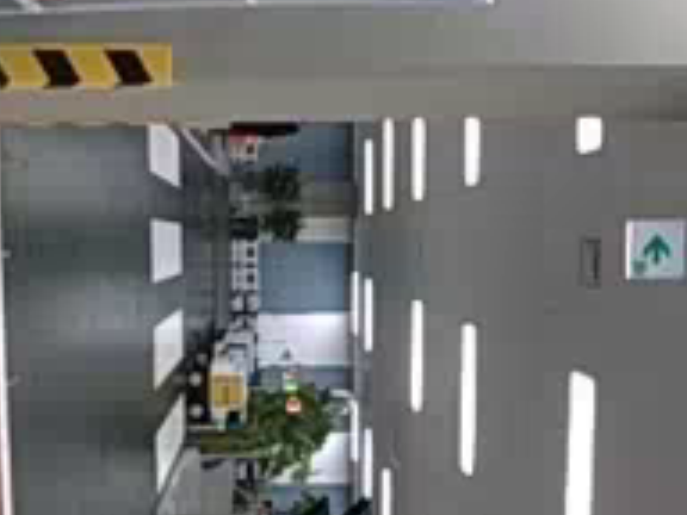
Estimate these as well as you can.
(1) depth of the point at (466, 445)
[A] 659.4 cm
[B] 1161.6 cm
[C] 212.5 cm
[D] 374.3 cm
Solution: A
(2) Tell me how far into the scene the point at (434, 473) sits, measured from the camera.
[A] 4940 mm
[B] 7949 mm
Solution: B
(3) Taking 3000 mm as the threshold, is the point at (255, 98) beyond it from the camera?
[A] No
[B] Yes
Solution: A
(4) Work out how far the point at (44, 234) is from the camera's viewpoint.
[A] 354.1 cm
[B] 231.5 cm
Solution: A
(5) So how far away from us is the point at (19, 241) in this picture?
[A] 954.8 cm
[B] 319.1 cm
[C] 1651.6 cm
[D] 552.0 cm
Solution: B
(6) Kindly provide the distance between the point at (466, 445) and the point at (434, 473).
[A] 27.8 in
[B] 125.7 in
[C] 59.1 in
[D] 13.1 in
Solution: C
